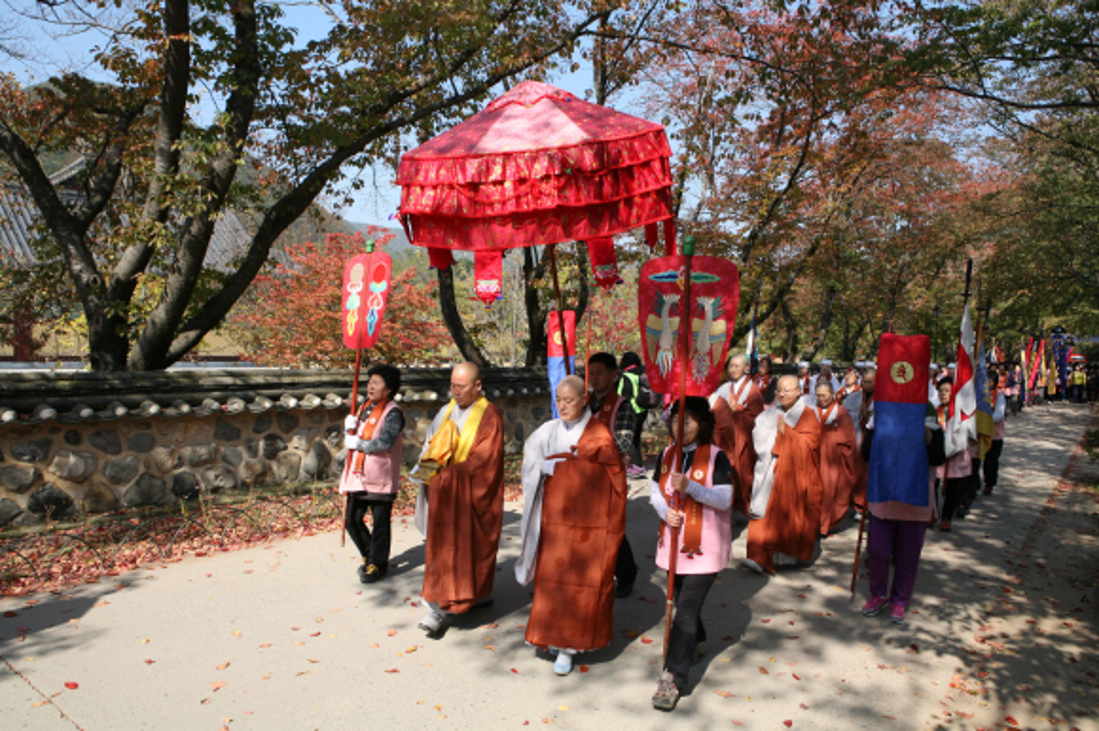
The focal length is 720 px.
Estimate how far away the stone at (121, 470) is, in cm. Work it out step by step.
Endpoints: (102, 471), (139, 471)
Actual size ≈ 34.7 cm
Apparent size = 139 - 102 = 37 px
Depth = focal length * actual size / apparent size = 720 * 34.7 / 37 = 675.2 cm
